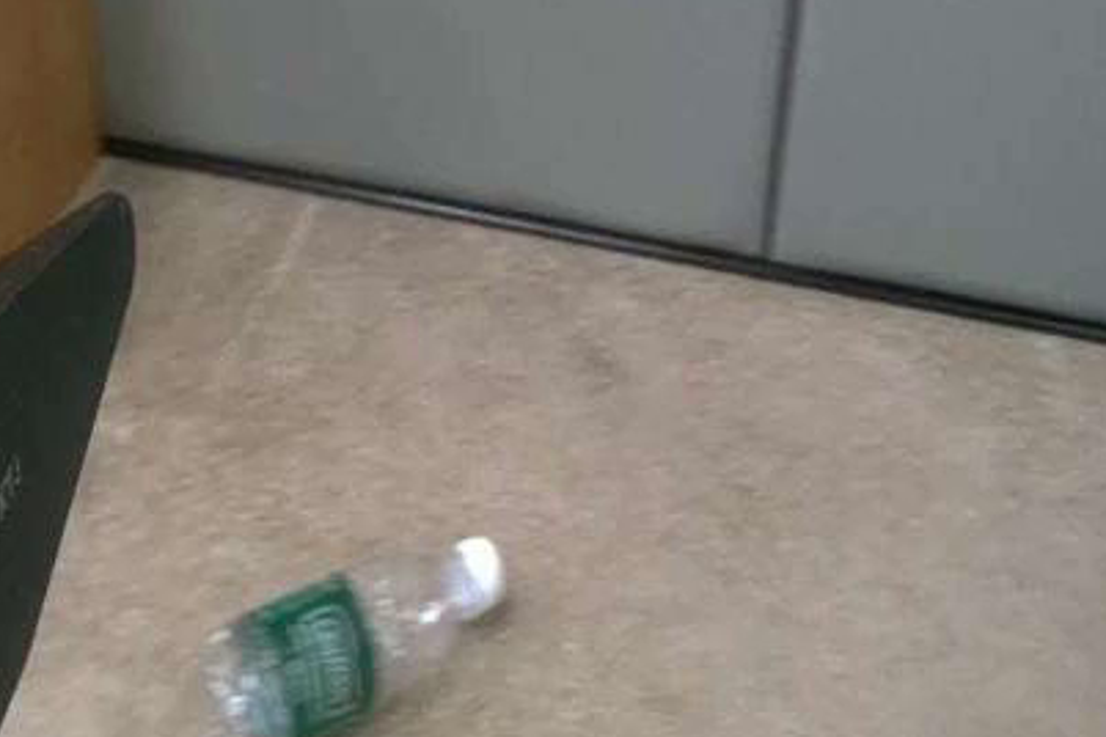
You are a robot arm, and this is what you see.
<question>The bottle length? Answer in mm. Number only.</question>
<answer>168</answer>
